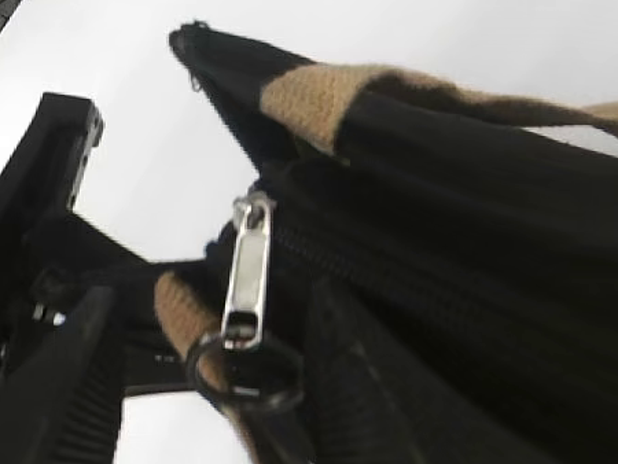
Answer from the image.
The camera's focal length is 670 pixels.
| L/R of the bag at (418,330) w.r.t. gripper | Right. |
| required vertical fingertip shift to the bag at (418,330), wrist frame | Up 1.0 centimetres. |
